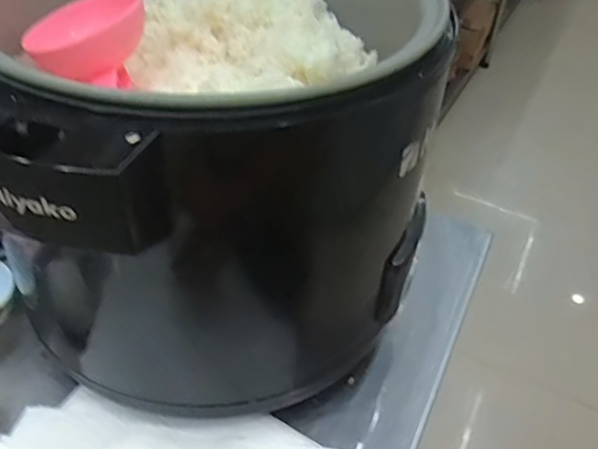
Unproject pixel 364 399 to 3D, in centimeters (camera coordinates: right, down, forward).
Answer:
(6.2, 16.3, 56.0)

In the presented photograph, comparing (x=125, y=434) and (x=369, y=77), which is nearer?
(x=369, y=77)

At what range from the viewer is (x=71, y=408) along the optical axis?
529 mm

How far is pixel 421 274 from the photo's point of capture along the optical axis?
759mm

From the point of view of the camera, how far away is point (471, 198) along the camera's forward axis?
9.002 ft

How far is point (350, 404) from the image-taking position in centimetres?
55.1

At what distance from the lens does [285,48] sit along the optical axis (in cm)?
45.1

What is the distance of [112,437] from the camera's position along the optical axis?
507 mm

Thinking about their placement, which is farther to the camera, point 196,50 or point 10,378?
point 10,378

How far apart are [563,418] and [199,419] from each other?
1.26 metres

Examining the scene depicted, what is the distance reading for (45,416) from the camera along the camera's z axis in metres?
0.52

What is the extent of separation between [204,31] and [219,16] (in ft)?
0.06

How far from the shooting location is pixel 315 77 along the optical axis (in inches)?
17.86

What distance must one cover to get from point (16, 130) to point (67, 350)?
0.25m

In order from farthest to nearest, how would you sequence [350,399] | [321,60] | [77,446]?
[350,399] > [77,446] > [321,60]

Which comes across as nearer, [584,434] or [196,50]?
[196,50]

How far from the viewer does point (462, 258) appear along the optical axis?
713mm

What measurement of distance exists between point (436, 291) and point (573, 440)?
0.98 m

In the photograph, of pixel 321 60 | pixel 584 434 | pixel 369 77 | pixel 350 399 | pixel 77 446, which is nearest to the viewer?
pixel 369 77

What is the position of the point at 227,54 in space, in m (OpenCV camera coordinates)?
(-0.062, -0.147, 0.521)

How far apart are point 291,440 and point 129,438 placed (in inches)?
5.37

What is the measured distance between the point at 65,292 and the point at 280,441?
216 mm

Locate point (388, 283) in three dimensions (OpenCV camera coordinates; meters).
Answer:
(0.077, 0.050, 0.512)
